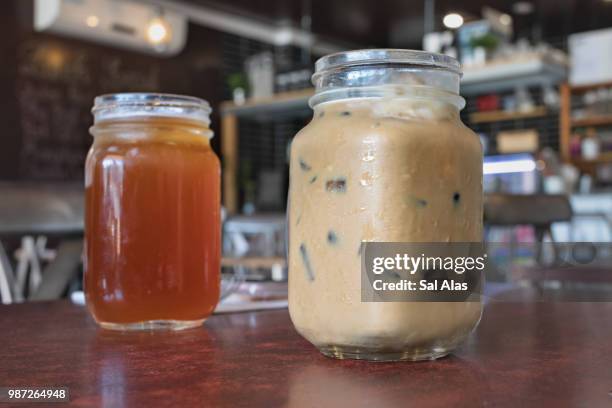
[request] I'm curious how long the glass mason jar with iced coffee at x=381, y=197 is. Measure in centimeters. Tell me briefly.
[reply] Around 13.3 centimetres, longest side.
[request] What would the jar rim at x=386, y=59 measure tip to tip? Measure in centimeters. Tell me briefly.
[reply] Roughly 6.4 centimetres.
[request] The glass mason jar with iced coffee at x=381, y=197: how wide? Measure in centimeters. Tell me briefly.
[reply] Roughly 8.2 centimetres.
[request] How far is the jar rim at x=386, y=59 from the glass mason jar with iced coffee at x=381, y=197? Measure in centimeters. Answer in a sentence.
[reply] It's about 6.4 centimetres.
